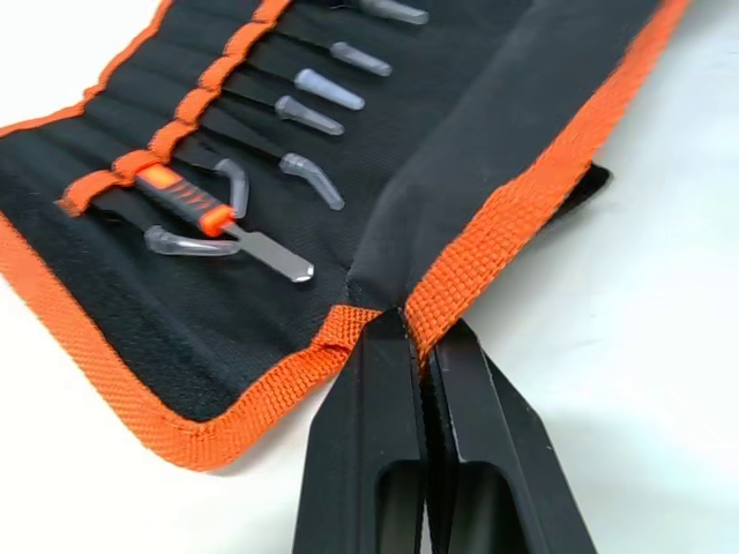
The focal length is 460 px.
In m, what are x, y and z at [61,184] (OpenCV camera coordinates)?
(-0.095, -0.028, 0.138)

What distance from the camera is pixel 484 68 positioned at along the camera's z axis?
0.444 ft

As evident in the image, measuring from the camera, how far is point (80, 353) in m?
0.114

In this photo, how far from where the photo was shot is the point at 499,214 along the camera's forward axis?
9.1cm

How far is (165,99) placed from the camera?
6.15 inches

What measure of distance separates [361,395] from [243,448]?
1.68 inches

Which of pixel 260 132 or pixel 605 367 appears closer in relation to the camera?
pixel 605 367

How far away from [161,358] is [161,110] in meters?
0.092

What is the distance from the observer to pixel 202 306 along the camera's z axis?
0.385 feet

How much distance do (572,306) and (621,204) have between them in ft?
0.092

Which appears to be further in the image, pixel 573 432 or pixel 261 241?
pixel 261 241

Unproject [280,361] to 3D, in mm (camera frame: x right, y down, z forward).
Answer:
(-21, 20, 104)

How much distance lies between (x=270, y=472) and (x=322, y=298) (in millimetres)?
41

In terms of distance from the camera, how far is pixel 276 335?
4.33 inches

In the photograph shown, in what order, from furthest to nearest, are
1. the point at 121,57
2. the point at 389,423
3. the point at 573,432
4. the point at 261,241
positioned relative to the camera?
the point at 121,57
the point at 261,241
the point at 573,432
the point at 389,423

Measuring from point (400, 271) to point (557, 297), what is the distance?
3.6cm

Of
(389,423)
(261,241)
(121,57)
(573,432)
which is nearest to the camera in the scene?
(389,423)

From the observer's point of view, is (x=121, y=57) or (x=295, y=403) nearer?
(x=295, y=403)

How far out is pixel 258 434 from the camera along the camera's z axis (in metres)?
0.095

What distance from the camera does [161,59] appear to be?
0.562 feet

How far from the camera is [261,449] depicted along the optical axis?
9.8 cm

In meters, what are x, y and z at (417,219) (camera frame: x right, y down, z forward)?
(0.011, -0.013, 0.106)

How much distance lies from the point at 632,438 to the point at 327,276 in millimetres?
75
